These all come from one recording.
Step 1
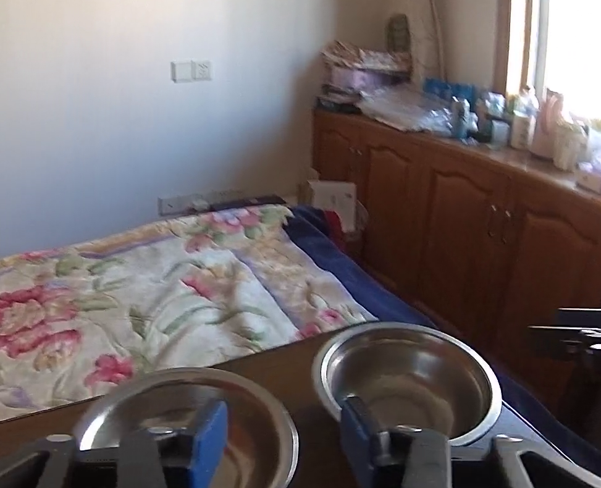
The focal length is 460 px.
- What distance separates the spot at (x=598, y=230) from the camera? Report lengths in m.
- ~1.0 m.
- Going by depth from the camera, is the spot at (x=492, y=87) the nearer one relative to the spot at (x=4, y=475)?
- No.
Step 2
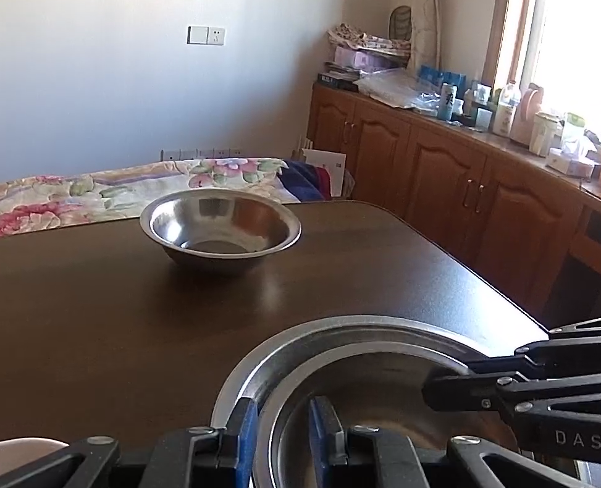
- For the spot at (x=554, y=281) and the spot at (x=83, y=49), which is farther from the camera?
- The spot at (x=83, y=49).
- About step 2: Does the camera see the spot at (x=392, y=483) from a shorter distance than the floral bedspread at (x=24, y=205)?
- Yes.
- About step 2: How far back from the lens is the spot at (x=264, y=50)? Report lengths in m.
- ~2.0 m.
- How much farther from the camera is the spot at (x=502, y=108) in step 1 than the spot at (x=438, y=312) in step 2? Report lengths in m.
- 1.2 m.
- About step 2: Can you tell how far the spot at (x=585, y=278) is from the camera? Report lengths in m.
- ~1.1 m.
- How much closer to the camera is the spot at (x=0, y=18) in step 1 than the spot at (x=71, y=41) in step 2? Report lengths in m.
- 0.3 m.
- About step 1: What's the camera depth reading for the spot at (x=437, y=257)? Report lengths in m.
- ~1.5 m.
